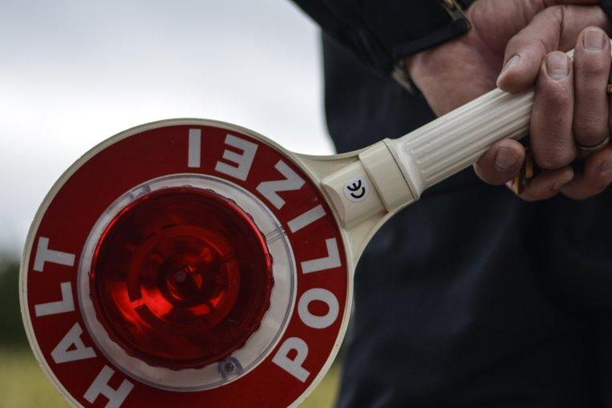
6cm wide hole, the red reflector lens pass or not
Answer yes or no.
No.
Distance of the ribbed handle grip at (462, 136) relative to the white plastic rim at (87, 159) (centimeters)?
Roughly 18.7cm.
Compute the depth of the red reflector lens in camera coordinates. [centimeters]
Roughly 50.3cm.
